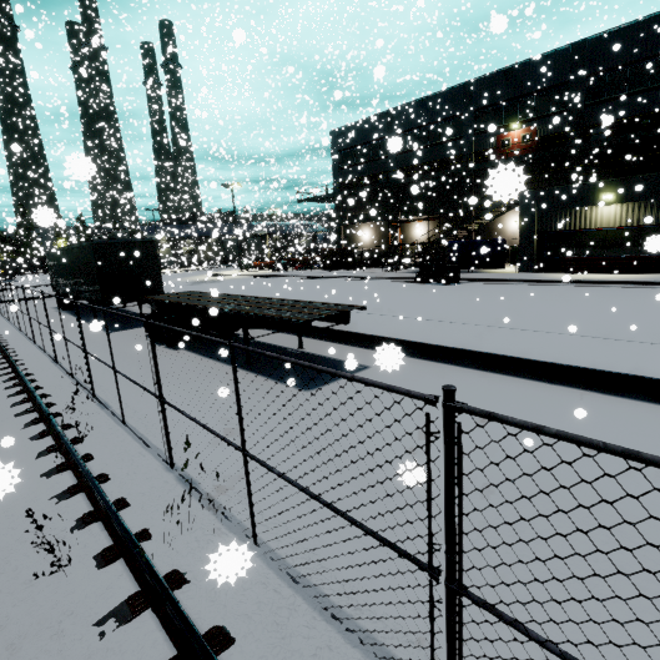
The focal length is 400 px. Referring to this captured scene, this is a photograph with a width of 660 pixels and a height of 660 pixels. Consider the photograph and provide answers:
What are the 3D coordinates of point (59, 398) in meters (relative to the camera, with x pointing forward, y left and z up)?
(8.22, 5.62, -1.42)

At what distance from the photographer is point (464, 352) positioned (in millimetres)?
9774

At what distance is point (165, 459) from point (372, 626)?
12.2ft

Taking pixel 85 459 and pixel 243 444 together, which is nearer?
pixel 243 444

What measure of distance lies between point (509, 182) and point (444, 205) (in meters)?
36.7

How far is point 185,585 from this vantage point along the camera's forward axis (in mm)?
3424

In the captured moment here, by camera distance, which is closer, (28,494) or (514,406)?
(28,494)

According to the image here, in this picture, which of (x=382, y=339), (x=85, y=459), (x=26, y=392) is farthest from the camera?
(x=382, y=339)

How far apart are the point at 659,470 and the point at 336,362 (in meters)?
7.04

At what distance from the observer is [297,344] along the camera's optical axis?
517 inches

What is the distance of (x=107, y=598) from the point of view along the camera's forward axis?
11.1 feet

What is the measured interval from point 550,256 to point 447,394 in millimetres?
25999

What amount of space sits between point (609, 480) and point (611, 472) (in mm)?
250

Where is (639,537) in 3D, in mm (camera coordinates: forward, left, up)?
(4246, -3212, -2146)

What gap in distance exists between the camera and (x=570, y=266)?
76.7 feet

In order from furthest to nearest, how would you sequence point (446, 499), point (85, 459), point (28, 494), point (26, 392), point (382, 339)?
1. point (382, 339)
2. point (26, 392)
3. point (85, 459)
4. point (28, 494)
5. point (446, 499)

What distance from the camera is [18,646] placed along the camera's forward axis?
299 cm

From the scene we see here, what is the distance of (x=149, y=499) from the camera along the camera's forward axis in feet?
15.2

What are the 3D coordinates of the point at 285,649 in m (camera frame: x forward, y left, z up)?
(2.86, 0.32, -2.26)

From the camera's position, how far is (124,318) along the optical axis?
21.2 meters

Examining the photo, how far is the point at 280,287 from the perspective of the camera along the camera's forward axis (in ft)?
95.8

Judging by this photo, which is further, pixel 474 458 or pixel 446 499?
pixel 474 458

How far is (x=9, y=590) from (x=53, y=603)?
54 centimetres
